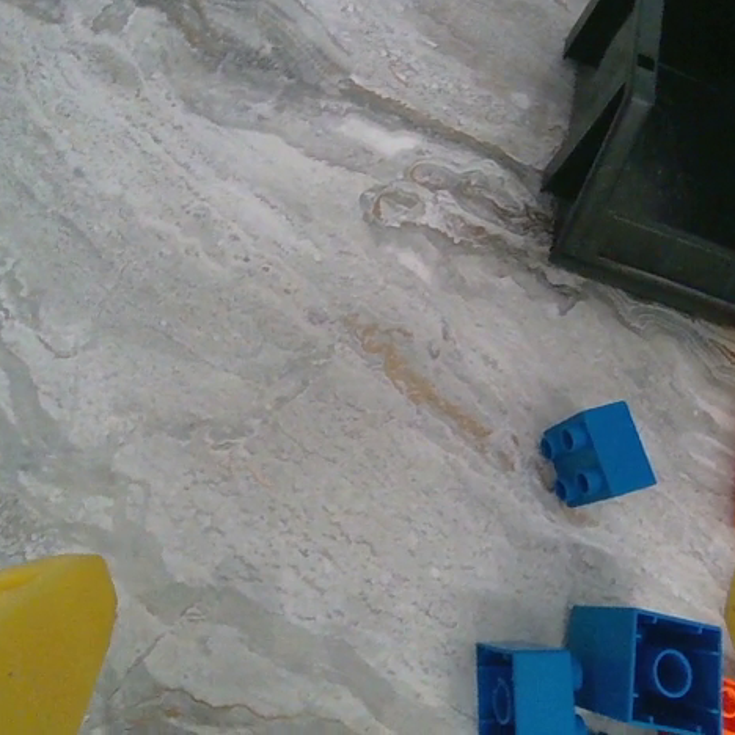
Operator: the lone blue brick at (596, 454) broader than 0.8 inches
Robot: yep
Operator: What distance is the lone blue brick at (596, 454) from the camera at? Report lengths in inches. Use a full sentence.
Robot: The lone blue brick at (596, 454) sits 8.5 inches from the camera.
